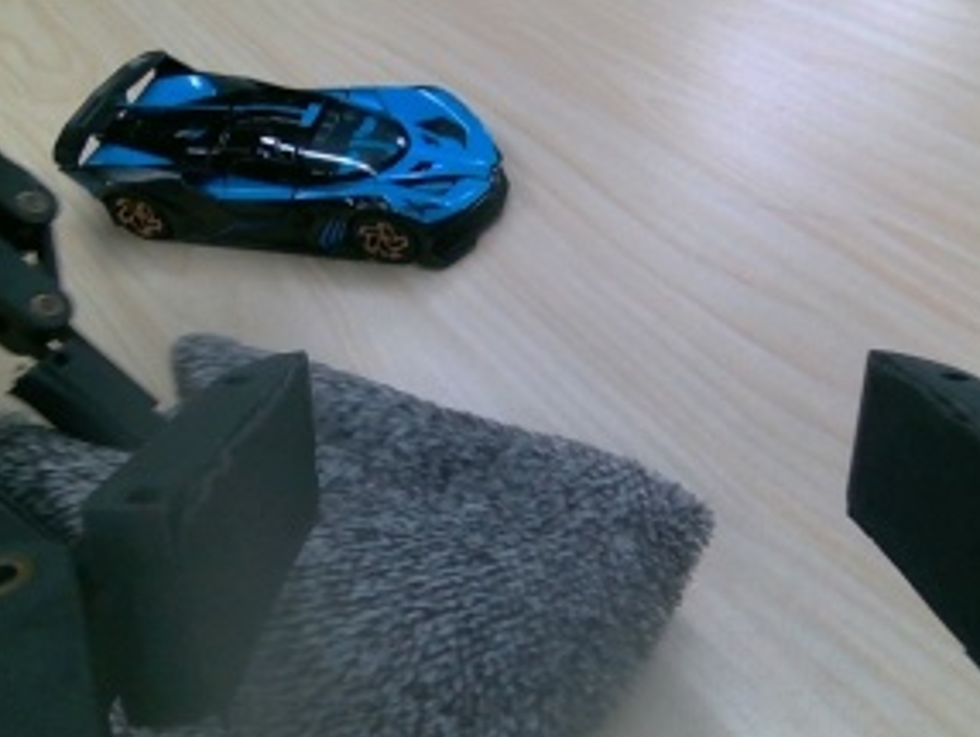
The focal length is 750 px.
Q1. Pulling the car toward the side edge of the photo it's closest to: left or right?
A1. left

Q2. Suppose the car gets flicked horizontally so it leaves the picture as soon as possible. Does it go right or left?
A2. left

